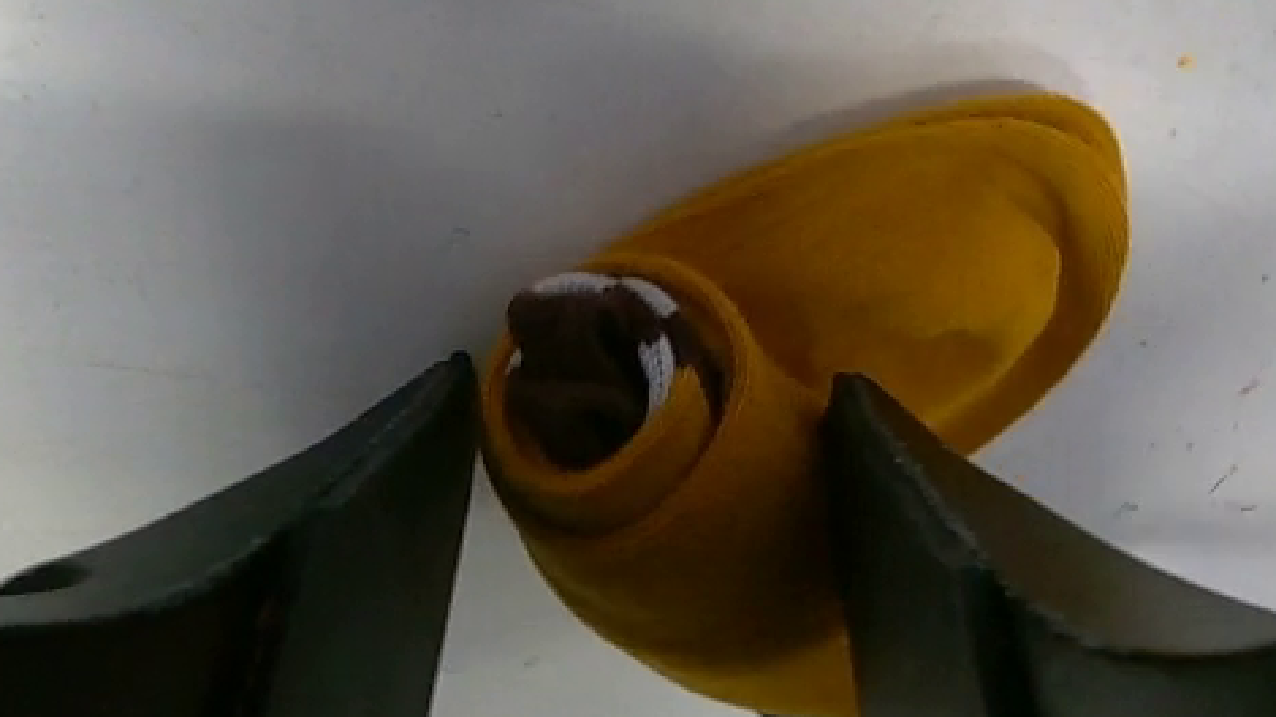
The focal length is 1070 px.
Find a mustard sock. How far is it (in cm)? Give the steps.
Position in the image: (935, 251)
Edges: (605, 639), (933, 110)
Apparent size = √((933 − 605)² + (639 − 110)²) = 622 px
True size ≈ 8.9 cm
Depth = focal length × true size / apparent size = 1070 × 8.9 / 622 = 15.3 cm
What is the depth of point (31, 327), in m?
0.124
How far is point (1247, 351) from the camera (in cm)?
23.0
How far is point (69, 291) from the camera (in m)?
0.124
